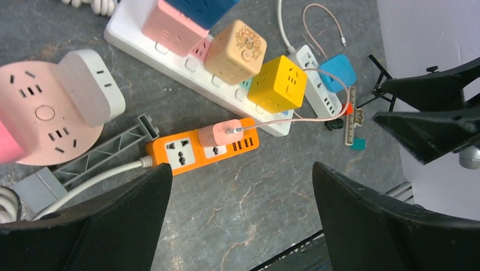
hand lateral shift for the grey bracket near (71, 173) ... left by 6.7 inches
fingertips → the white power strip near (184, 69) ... 8.4 inches
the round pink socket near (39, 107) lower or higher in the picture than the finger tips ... higher
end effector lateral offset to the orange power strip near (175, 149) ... left by 3.2 inches
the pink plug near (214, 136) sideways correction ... left by 1.3 inches
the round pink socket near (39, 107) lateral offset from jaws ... left by 7.5 inches
